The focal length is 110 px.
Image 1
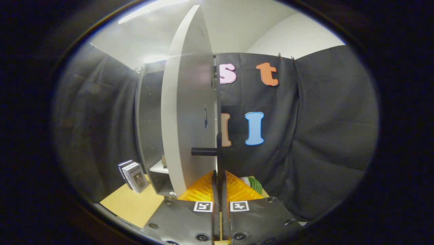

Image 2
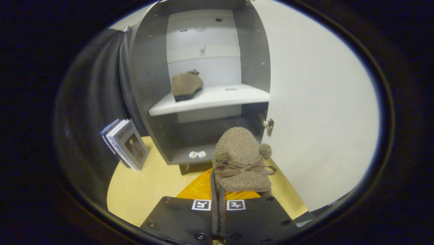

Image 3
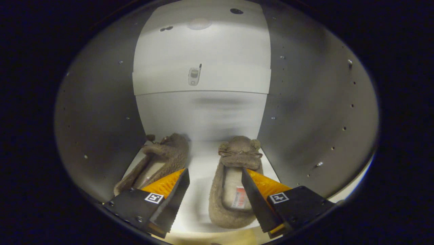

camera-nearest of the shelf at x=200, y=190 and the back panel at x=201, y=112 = shelf
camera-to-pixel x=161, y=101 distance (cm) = 24
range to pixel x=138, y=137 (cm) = 25
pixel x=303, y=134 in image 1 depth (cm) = 73
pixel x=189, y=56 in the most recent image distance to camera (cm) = 19
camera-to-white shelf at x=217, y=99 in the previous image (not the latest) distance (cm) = 26
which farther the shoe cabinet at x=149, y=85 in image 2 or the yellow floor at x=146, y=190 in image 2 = yellow floor
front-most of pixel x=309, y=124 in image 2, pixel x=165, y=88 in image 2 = pixel x=309, y=124 in image 2
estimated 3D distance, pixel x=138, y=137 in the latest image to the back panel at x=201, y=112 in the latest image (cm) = 20
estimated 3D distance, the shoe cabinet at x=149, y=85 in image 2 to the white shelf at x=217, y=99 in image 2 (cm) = 19
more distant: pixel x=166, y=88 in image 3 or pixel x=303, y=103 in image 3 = pixel x=166, y=88 in image 3
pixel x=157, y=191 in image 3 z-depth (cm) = 8
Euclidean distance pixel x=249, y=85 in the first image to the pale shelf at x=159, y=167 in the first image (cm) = 89
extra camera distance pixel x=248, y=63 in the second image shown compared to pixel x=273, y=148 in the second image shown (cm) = 6
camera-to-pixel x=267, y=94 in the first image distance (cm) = 81
